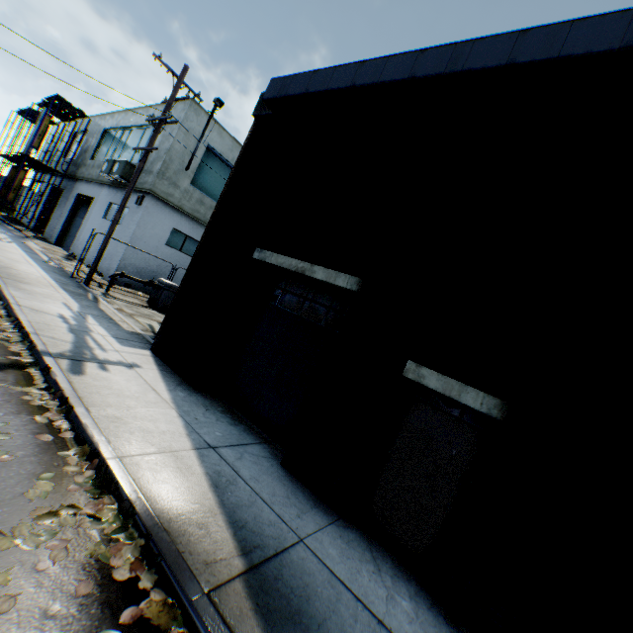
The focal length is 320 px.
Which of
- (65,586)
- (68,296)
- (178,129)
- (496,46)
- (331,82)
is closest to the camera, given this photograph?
(65,586)

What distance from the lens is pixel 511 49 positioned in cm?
328

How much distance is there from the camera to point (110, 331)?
8.09 m

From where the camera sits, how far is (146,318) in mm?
11438

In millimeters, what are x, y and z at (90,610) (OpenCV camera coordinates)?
(-1605, 2090, 2248)

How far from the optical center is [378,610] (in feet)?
10.1

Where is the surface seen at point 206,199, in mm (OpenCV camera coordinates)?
(-6179, -6567, 17734)

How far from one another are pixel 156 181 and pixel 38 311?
10.7m

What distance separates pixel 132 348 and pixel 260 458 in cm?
456

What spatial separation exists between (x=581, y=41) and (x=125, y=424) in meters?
6.61

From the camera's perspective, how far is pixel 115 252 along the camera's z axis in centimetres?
1617

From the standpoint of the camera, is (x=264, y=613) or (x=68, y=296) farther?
(x=68, y=296)

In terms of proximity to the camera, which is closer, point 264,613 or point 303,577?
point 264,613

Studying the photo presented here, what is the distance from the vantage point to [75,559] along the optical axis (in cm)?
254

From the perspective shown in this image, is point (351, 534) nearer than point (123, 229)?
Yes

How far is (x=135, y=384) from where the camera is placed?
5715 mm

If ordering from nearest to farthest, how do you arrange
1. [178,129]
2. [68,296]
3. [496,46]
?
[496,46] < [68,296] < [178,129]

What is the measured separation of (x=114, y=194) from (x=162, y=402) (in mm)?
17873

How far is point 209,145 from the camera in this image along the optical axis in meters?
17.1

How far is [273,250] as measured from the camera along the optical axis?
21.3 ft

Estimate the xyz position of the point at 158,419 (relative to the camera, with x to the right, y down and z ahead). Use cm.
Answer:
(-241, 158, 483)

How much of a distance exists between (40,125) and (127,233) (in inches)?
514

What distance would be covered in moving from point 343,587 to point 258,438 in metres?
2.90
